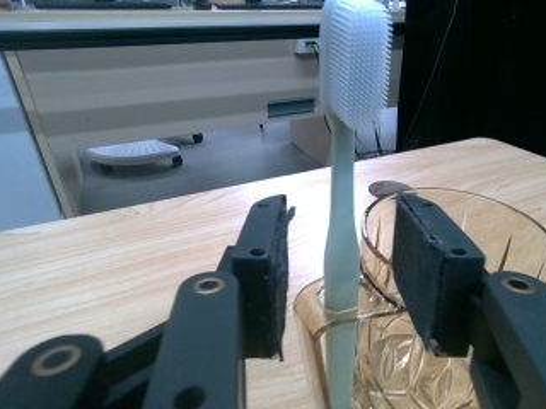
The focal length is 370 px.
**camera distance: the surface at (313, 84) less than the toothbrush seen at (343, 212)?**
no

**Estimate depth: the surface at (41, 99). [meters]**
1.211 meters

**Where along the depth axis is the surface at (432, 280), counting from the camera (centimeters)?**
7.5 centimeters

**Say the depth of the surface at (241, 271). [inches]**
2.9 inches

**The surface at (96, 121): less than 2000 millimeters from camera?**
yes

